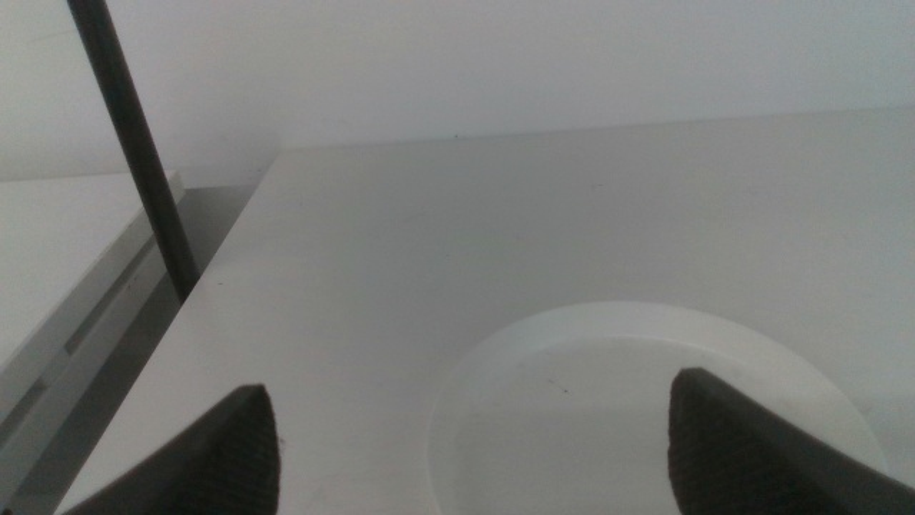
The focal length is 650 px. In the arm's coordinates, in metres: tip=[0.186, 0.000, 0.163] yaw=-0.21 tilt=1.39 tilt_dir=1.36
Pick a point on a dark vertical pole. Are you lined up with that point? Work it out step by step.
Dark vertical pole: at (136, 143)
Going straight down, the gripper lands: below the picture
Offset right in the picture ≈ -0.195 m
Offset up in the picture ≈ 0.286 m
Picture right, in the arm's axes = (cos(yaw), sin(yaw)) = (cos(-0.21), sin(-0.21)) = (0.978, -0.208)
Picture up, in the arm's axes = (-sin(yaw), cos(yaw)) = (0.208, 0.978)
Move = offset right × picture right + offset up × picture up = -0.195 × (0.978, -0.208) + 0.286 × (0.208, 0.978) = (-0.131, 0.320) m
New position = tip + move = (0.186, 0.000) + (-0.131, 0.320) = (0.055, 0.320) m
Length of the move = √((-0.131)² + 0.320²) = 0.346 m
Lined up (within 0.02 m)? 0.346 ≥ 0.02, so no
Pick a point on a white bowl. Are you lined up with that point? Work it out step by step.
White bowl: at (645, 401)
Going straight down, the gripper lands: below the picture
Offset right in the picture ≈ 0.083 m
Offset up in the picture ≈ 0.145 m
Picture right, in the arm's axes = (cos(yaw), sin(yaw)) = (cos(-0.21), sin(-0.21)) = (0.978, -0.208)
Picture up, in the arm's axes = (-sin(yaw), cos(yaw)) = (0.208, 0.978)
Move = offset right × picture right + offset up × picture up = 0.083 × (0.978, -0.208) + 0.145 × (0.208, 0.978) = (0.111, 0.125) m
New position = tip + move = (0.186, 0.000) + (0.111, 0.125) = (0.297, 0.125) m
Length of the move = √(0.111² + 0.125²) = 0.167 m
Lined up (within 0.02 m)? 0.167 ≥ 0.02, so no
